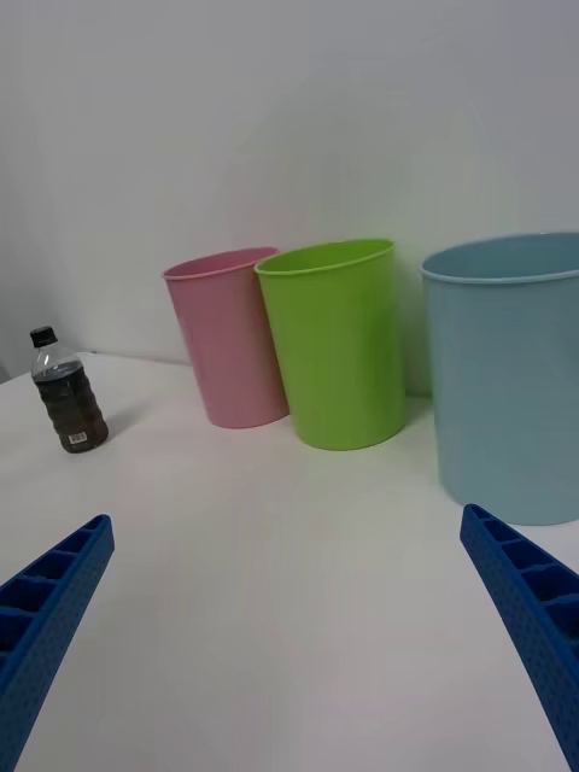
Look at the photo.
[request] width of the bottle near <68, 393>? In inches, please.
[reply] 2.6 inches or so.
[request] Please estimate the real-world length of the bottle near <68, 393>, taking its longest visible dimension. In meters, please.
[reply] around 0.180 meters
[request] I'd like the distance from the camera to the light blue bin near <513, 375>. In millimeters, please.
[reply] Its depth is about 335 millimeters.
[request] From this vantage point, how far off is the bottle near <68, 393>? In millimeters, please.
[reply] 627 millimeters or so.
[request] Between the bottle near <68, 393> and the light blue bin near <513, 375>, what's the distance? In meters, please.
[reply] It's about 0.536 meters.
